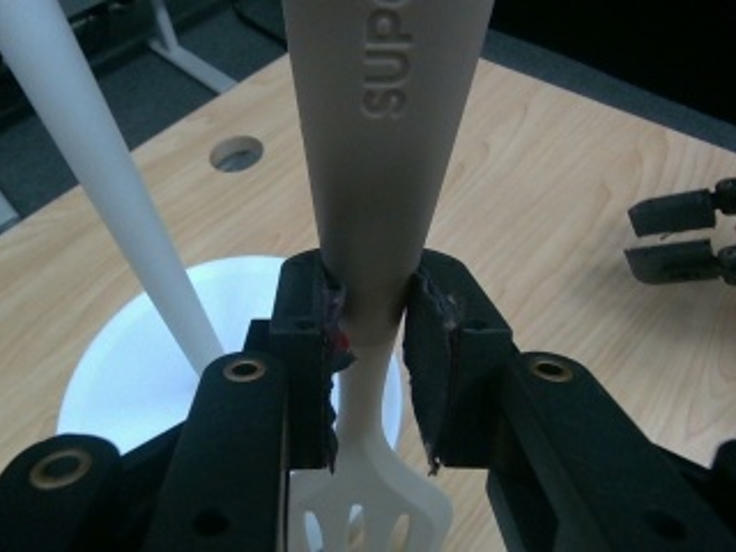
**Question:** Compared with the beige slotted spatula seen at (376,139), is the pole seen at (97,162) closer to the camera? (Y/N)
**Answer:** N.

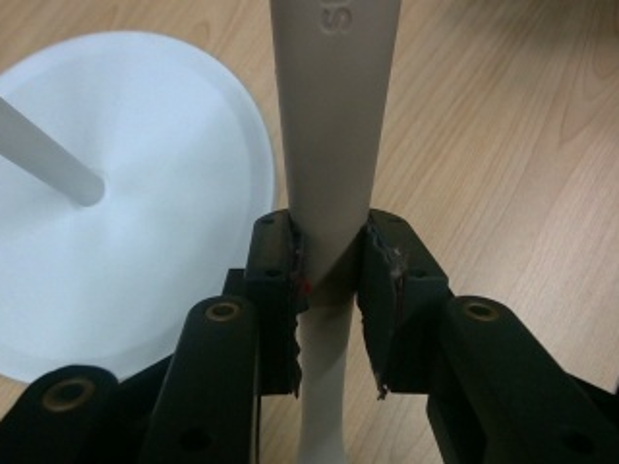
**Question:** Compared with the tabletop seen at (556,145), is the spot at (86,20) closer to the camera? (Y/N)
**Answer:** N.

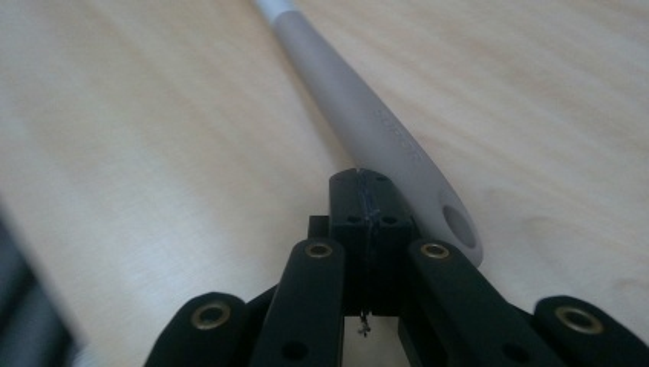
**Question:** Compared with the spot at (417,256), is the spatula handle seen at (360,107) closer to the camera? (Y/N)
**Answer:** N.

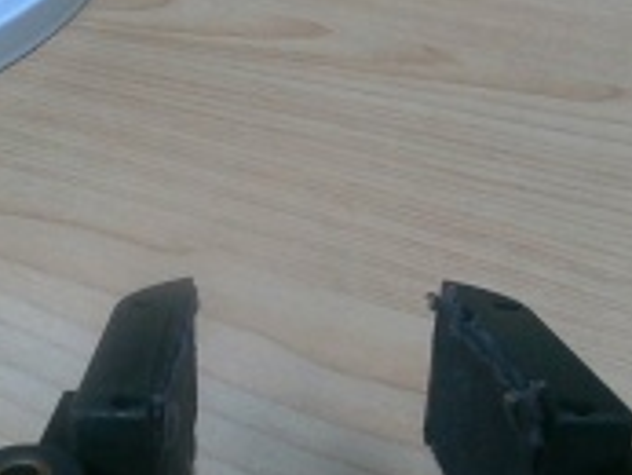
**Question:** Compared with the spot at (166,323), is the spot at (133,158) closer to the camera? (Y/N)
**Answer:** N.

